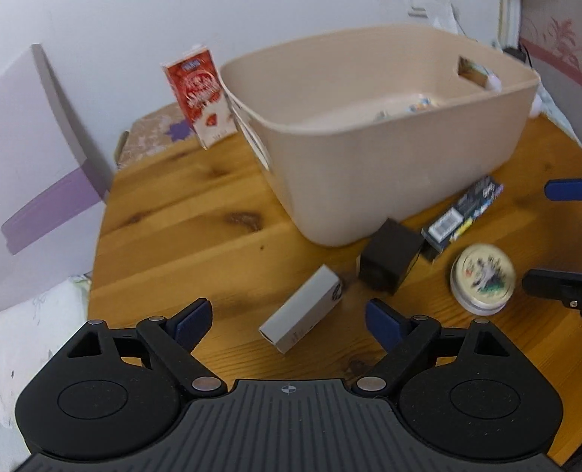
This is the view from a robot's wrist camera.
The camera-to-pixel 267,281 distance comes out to 8.6 inches.
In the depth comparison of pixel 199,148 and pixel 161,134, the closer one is pixel 199,148.
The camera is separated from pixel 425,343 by 3.1 inches.
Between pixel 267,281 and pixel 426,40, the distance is 14.3 inches.
